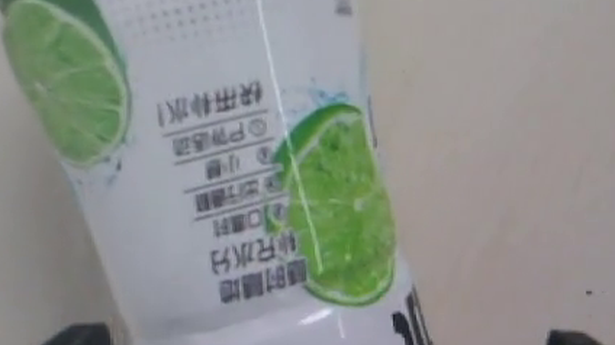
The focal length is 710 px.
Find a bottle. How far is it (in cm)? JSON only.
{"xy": [180, 32], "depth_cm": 11.7}
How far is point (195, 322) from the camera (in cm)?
12.3
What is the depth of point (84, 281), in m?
0.190
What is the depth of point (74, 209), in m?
0.189
